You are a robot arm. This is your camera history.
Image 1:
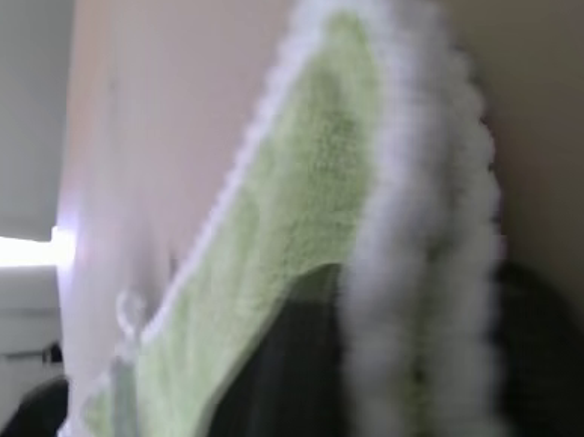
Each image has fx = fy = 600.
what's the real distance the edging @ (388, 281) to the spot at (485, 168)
0.023 m

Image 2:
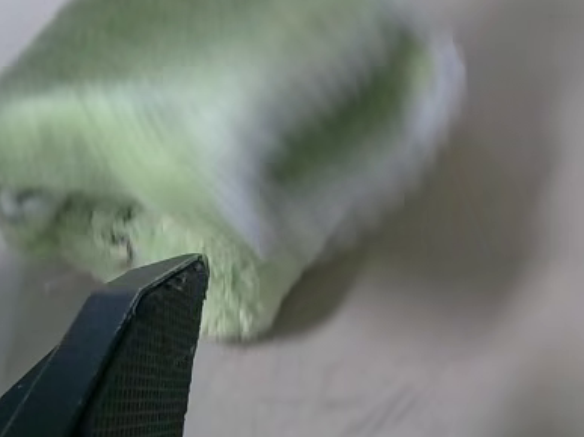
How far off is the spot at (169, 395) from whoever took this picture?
0.084 m

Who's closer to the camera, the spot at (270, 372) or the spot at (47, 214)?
The spot at (270, 372)

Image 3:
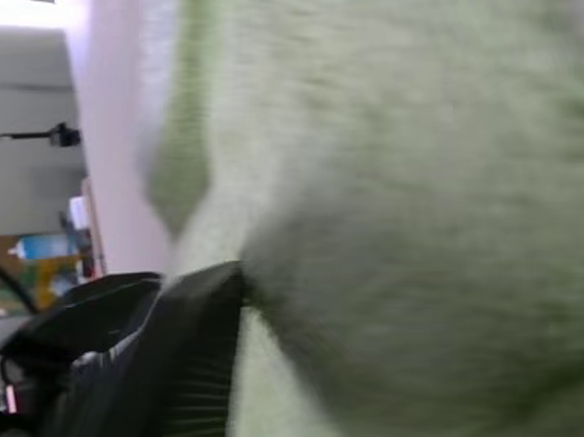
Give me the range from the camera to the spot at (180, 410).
0.068 m

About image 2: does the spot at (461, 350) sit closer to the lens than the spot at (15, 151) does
Yep

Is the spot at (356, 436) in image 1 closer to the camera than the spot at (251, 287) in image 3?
Yep

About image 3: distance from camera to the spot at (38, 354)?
0.217 m

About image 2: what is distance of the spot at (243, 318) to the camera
0.166 m

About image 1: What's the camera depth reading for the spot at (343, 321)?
0.068 m

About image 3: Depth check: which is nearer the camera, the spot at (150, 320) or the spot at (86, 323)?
The spot at (150, 320)

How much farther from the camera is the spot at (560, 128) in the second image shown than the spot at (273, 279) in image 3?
0.084 m

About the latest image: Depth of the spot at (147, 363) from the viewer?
0.070 m

